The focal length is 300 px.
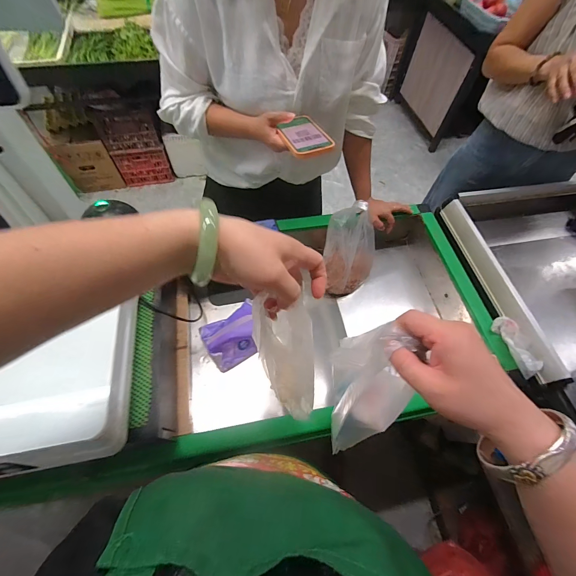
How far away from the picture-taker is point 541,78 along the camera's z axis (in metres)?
0.741

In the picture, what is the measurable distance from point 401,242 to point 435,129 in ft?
6.027

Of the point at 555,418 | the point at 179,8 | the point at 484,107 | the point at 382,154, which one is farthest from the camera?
the point at 382,154

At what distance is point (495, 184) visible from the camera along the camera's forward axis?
3.489 ft

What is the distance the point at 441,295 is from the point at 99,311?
0.841 m

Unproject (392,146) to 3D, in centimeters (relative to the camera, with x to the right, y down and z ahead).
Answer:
(79.3, -107.5, 225.0)

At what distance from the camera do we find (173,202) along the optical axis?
216.4 cm

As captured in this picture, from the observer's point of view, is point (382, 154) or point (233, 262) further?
point (382, 154)

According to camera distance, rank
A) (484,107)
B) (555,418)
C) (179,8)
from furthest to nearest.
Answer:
(484,107)
(179,8)
(555,418)

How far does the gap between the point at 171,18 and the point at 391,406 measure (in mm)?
734

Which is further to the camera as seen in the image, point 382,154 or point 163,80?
point 382,154

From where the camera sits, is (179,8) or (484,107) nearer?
(179,8)

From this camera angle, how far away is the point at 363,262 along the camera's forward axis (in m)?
0.811

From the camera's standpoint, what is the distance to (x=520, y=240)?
3.048 ft

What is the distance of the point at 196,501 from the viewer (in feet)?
0.748

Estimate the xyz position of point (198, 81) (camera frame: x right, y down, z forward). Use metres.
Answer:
(-0.183, -0.422, 0.607)

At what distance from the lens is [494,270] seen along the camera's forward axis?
2.374ft

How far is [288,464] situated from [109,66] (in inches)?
76.48

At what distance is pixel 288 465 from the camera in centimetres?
39.4

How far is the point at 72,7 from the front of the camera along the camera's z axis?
151.0cm

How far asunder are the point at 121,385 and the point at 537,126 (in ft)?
3.823

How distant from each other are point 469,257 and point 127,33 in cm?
180.0

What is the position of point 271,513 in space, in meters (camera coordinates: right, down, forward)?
(-0.013, 0.177, 0.234)
